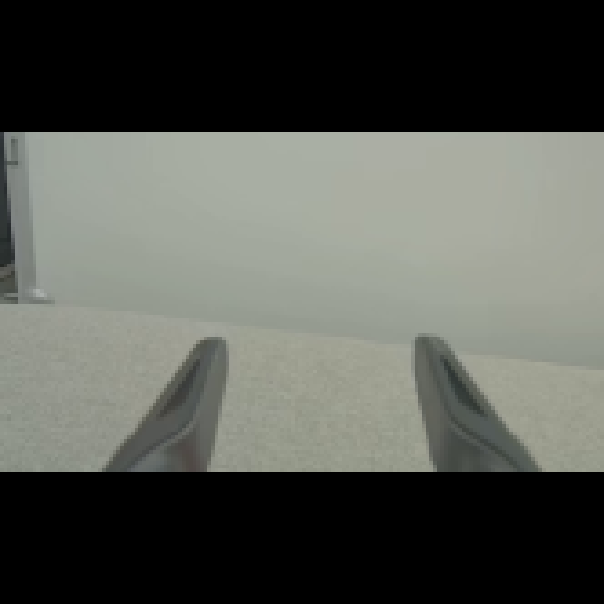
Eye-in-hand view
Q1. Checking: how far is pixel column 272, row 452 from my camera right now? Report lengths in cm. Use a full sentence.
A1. The range from the camera to pixel column 272, row 452 is 30 cm.

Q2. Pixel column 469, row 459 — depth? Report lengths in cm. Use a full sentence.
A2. The range from the camera to pixel column 469, row 459 is 8 cm.

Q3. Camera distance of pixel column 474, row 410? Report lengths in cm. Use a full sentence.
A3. From the viewpoint of this photo, pixel column 474, row 410 is 8 cm away.

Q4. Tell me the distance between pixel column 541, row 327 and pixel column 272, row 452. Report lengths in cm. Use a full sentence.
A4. A straight line from pixel column 541, row 327 to pixel column 272, row 452 would be 59 cm long.

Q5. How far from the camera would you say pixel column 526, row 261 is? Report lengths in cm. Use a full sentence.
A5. The distance between the lens and pixel column 526, row 261 is 69 cm.

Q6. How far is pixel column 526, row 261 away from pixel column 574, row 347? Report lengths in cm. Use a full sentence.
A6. The actual distance between pixel column 526, row 261 and pixel column 574, row 347 is close to 18 cm.

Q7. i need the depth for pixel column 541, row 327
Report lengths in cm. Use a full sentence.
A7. The depth of pixel column 541, row 327 is 74 cm.

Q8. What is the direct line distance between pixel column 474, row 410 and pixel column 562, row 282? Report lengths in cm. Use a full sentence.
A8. The direct distance between pixel column 474, row 410 and pixel column 562, row 282 works out to 72 cm.

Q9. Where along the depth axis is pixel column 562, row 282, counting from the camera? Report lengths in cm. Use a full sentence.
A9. From where the picture was taken, pixel column 562, row 282 is about 70 cm away.

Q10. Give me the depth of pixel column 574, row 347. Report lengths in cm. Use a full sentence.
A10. The distance between the camera and pixel column 574, row 347 comes out to 75 cm.

